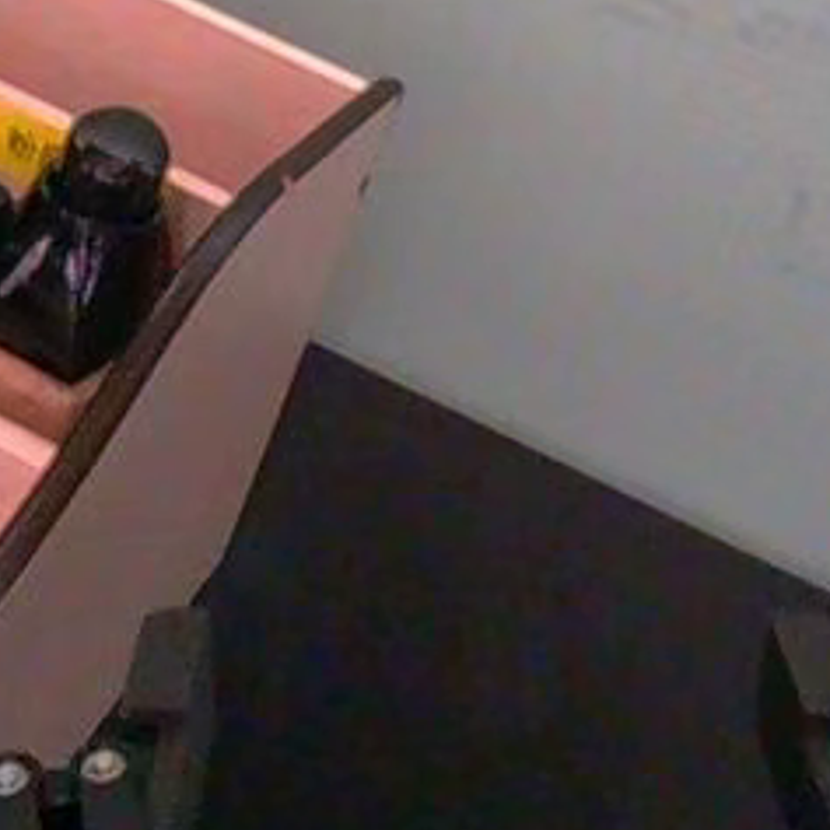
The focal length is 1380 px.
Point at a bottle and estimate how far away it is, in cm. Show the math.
Pixel: (71, 281)
Opposite edges: (18, 354), (163, 139)
Size in pixels = sqrt((163 - 18)^2 + (354 - 139)^2) = 259 px
Physical size: about 4.1 cm
Distance from the camera = focal length * physical size / size in pixels = 1380 * 4.1 / 259 = 21.8 cm
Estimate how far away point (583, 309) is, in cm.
43.8
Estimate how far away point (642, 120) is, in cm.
41.1
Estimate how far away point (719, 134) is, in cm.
40.6
